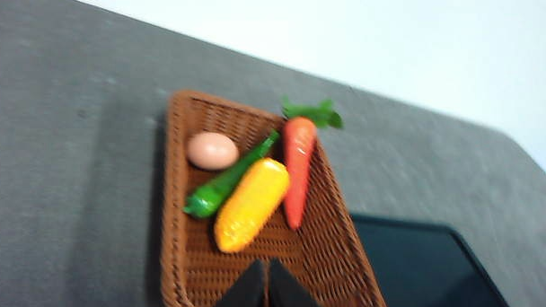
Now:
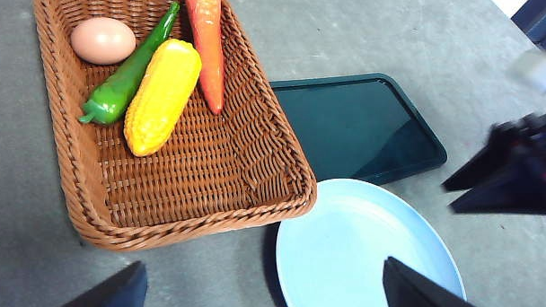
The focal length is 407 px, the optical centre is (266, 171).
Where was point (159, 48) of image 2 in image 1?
[256, 164]
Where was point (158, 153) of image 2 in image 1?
[236, 254]
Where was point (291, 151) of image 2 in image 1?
[364, 276]
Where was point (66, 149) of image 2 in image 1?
[170, 230]
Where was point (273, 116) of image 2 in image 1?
[349, 240]
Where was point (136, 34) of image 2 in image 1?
[238, 150]
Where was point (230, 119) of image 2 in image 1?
[305, 237]
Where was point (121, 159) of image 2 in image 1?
[204, 251]
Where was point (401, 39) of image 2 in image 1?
[467, 198]
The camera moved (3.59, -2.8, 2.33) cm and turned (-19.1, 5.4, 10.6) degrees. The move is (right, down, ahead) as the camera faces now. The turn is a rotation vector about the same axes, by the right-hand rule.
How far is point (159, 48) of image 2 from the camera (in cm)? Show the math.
Same point in image 1: (256, 164)
Lens distortion: small
Without the rotation = (256, 164) rotated by (19.1, -5.4, -10.6) degrees = (201, 28)
Shift in x = 201 - 159 = 42 px
Pixels from centre = 201 - 266 = -65 px
Depth = (focal length · move right - pixels from centre · move ahead) / shift = (407 · 3.59 - (-65) · 2.33) / 42 = (1461.13 - (-151.45)) / 42 = 1612.58 / 42 = 38.4 cm
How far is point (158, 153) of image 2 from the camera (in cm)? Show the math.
Same point in image 1: (236, 254)
Lens distortion: small
Without the rotation = (236, 254) rotated by (19.1, -5.4, -10.6) degrees = (201, 125)
Shift in x = 201 - 158 = 43 px
Pixels from centre = 201 - 266 = -65 px
Depth = (focal length · move right - pixels from centre · move ahead) / shift = (407 · 3.59 - (-65) · 2.33) / 43 = (1461.13 - (-151.45)) / 43 = 1612.58 / 43 = 37.5 cm
